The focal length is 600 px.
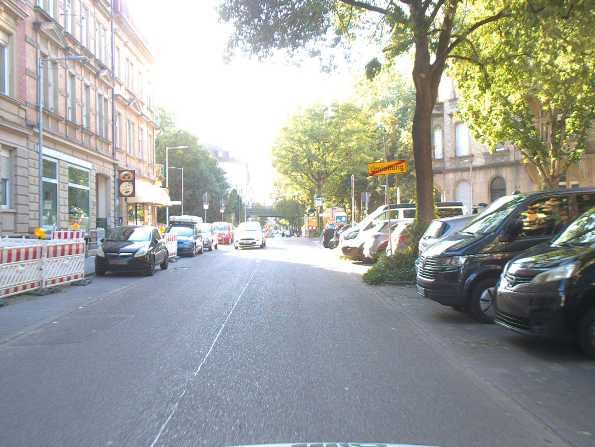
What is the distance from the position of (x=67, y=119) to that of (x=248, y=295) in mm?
16841

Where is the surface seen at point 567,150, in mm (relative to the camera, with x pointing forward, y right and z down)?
(32683, 14810, -3816)

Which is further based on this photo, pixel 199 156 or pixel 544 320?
pixel 199 156

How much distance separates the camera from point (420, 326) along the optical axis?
912 cm

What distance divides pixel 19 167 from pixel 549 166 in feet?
91.0

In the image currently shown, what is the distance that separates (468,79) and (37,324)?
526 inches

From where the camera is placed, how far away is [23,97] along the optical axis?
71.0ft

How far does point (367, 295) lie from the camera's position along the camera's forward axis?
12.7 meters

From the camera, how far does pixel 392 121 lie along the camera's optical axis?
63.3 metres

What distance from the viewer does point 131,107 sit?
35.5 m

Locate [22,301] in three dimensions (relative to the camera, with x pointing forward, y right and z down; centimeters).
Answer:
(1263, -573, 155)

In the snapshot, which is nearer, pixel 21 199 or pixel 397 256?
pixel 397 256

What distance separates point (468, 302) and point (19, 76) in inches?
730

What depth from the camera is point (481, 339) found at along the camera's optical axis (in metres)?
7.94

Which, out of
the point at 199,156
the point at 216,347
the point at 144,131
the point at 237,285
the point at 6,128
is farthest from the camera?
the point at 199,156

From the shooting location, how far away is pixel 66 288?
15.1 m

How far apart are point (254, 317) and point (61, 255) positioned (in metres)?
6.77

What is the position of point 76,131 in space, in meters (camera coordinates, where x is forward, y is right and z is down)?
(26.95, -9.88, -3.92)

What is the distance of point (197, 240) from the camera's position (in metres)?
28.9

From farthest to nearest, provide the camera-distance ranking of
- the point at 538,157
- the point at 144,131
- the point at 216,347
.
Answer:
the point at 144,131 → the point at 538,157 → the point at 216,347

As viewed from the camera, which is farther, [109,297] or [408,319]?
[109,297]

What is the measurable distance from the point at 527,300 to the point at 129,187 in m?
28.9

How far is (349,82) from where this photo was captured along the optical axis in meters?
19.2
